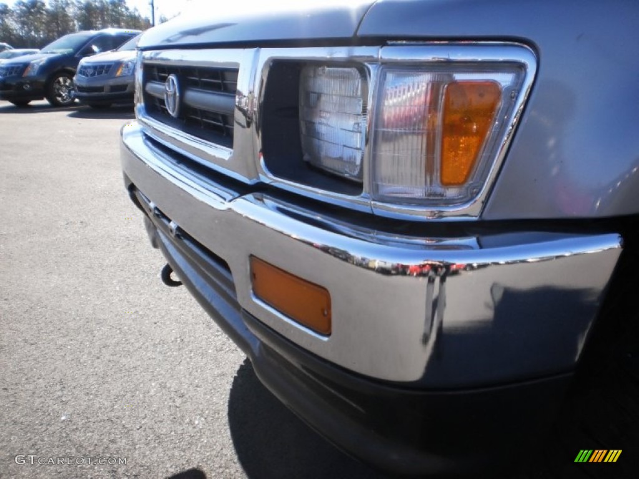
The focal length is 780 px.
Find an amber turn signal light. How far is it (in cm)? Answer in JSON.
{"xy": [465, 127], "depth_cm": 89.8}
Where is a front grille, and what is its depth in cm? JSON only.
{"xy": [195, 100], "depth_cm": 136.1}
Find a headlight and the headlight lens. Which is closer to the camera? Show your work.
Headlight: pixel (392, 125), depth ≈ 92.4 cm
Headlight lens: pixel (333, 118), depth ≈ 103.0 cm
Comparison: 92.4 < 103.0
Closer to the camera: headlight
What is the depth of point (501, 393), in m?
0.920
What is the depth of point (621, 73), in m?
0.857
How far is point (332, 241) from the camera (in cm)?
93.7
